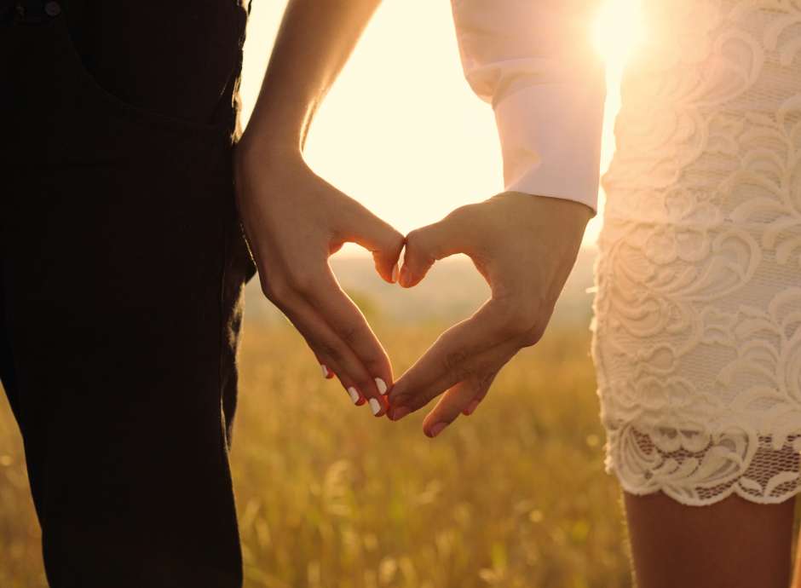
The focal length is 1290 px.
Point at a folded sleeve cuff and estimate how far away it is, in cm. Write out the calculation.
Pixel: (552, 141)
Opposite edges: (544, 84), (562, 197)
Apparent size = sqrt((562 - 544)^2 + (197 - 84)^2) = 114 px
Actual size: about 6.7 cm
Depth = focal length * actual size / apparent size = 1290 * 6.7 / 114 = 75.8 cm
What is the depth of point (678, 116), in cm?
84.6
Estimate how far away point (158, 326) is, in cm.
70.9
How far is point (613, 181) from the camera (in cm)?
89.2
